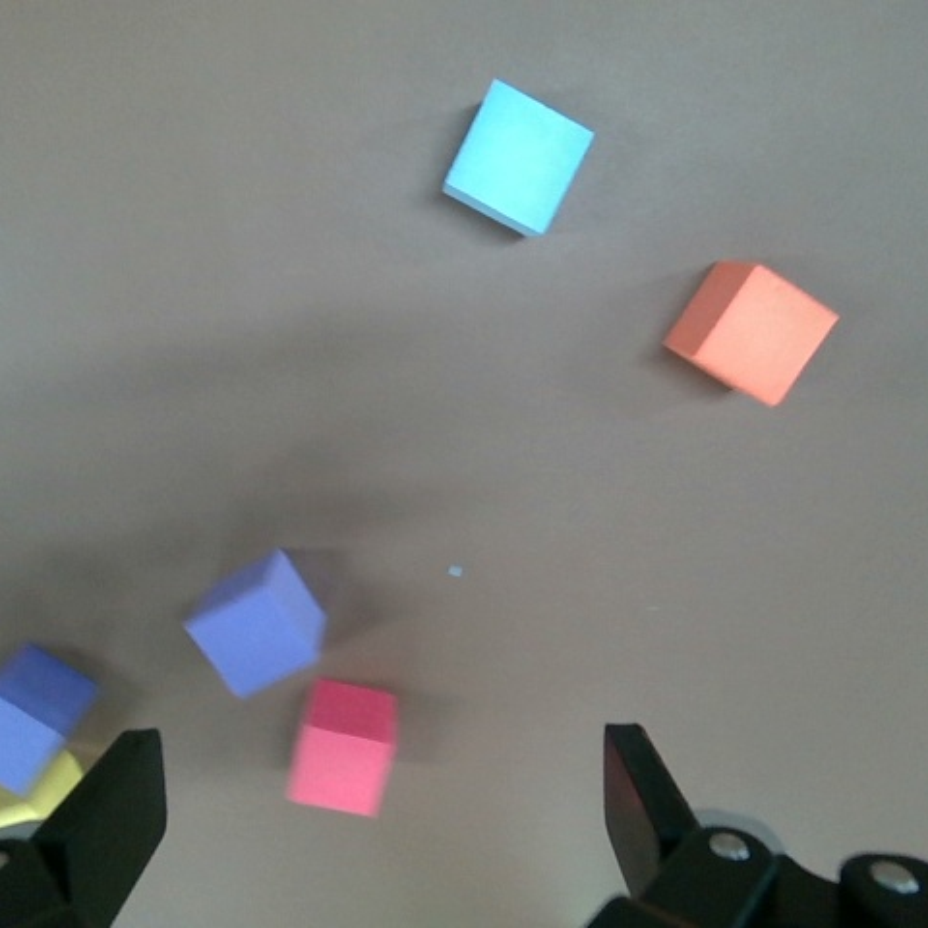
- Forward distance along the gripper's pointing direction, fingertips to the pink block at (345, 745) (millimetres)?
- 320 mm.
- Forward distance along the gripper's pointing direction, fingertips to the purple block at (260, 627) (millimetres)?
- 301 mm.
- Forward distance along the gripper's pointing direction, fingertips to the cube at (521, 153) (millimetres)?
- 261 mm.
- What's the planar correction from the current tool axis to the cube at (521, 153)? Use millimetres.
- Right 60 mm; up 199 mm.
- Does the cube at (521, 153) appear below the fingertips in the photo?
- No.
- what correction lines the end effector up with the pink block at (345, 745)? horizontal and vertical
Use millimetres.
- Left 46 mm; down 165 mm.
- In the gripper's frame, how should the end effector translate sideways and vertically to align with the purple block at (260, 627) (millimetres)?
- Left 96 mm; down 77 mm.
